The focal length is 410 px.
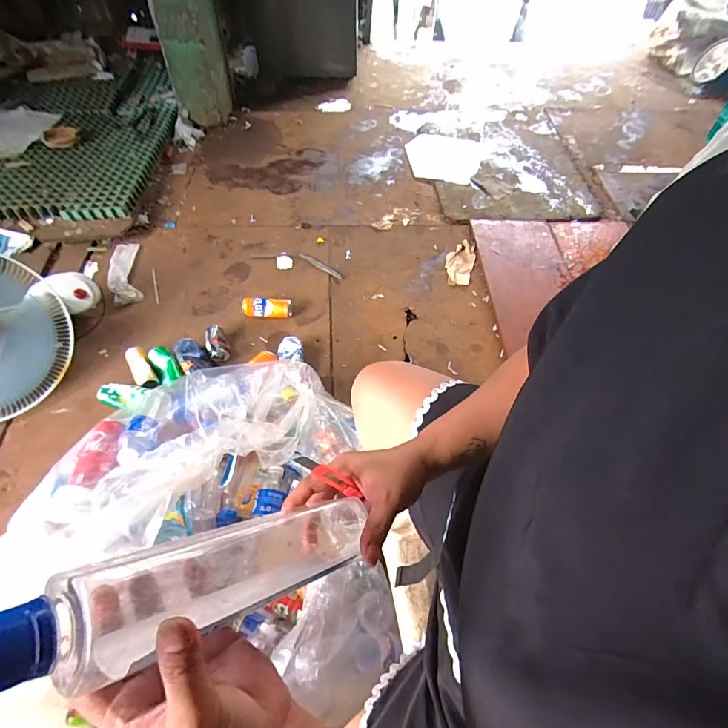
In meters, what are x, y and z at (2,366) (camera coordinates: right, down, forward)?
(-0.903, 0.006, 1.036)

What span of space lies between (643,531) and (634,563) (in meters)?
0.02

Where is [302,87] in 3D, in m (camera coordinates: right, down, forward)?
(-0.338, -1.527, 2.293)

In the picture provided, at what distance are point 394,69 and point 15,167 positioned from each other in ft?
6.34

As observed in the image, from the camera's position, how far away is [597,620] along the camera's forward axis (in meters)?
0.22

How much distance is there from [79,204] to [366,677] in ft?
5.47

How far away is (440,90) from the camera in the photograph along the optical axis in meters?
2.25

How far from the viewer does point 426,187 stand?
5.492 feet

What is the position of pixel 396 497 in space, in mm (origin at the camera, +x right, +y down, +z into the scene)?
(27, 110, 341)

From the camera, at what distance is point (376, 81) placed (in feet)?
7.60

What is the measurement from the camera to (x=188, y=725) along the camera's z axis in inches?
7.56

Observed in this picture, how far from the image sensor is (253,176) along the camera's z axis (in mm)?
1718

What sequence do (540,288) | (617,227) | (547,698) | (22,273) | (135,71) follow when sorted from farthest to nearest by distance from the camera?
(135,71), (617,227), (540,288), (22,273), (547,698)

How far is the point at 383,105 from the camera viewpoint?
2.13 meters

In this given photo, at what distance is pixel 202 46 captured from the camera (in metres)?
1.68

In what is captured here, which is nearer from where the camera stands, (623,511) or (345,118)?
(623,511)

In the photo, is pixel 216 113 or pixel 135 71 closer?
pixel 216 113

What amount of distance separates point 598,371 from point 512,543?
0.417 feet

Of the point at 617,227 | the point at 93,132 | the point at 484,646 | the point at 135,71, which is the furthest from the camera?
the point at 135,71

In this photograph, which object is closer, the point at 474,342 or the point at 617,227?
the point at 474,342

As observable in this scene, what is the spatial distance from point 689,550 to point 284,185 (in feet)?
5.80

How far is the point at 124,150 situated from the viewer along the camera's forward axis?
1714mm

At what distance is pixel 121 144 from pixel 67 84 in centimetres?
67.6
